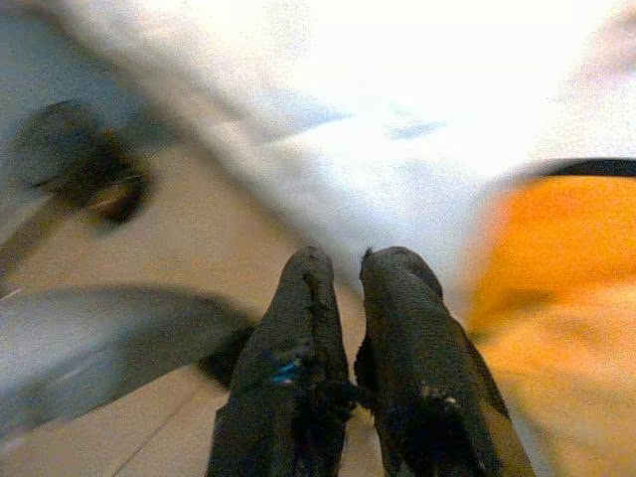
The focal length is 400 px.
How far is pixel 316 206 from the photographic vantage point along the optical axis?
0.29 m

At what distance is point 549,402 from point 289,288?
0.12 meters

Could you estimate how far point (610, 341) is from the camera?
4.91 inches

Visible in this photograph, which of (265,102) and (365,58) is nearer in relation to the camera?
(365,58)

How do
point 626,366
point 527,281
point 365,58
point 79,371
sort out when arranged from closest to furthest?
point 626,366
point 527,281
point 365,58
point 79,371

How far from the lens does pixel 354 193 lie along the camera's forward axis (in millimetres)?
247

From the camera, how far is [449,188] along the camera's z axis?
198mm

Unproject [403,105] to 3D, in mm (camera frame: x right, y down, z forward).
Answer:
(48, -71, 219)

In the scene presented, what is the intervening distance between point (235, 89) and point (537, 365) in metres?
0.28

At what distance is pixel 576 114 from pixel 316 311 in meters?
0.15

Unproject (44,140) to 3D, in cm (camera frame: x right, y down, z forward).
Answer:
(-66.5, -23.4, 97.1)

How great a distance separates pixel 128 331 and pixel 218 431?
297 mm

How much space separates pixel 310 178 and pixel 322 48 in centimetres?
8.4

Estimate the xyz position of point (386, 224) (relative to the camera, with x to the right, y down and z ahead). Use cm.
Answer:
(4.1, -0.7, 23.5)

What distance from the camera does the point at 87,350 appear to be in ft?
0.96

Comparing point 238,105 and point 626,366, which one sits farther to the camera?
point 238,105

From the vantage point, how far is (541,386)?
146mm

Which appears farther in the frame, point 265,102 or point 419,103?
point 265,102

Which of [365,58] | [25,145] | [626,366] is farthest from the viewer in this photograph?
[25,145]

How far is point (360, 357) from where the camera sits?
82mm

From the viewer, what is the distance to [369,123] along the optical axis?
23.3 cm

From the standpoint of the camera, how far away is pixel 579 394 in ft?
0.44

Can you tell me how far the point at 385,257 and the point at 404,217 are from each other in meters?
0.14
